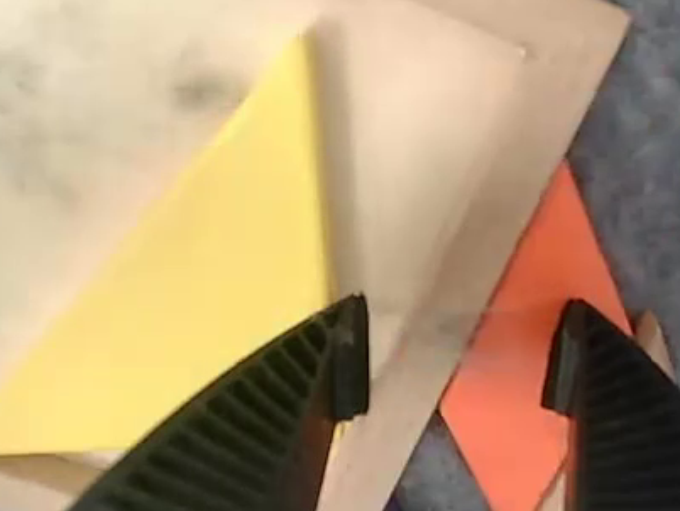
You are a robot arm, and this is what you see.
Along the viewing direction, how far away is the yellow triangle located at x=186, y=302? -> Approximately 14.4 centimeters.
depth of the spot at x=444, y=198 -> Approximately 12.9 centimeters.
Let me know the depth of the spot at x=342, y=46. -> Approximately 12.1 centimeters.
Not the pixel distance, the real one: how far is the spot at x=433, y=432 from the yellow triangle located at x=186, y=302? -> Approximately 5.4 centimeters.
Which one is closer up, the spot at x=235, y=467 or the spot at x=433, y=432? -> The spot at x=235, y=467.
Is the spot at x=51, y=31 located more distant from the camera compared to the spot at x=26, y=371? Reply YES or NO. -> NO.
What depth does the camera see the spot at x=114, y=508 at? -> Approximately 8.7 centimeters.
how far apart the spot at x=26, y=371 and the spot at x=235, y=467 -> Approximately 7.6 centimeters.
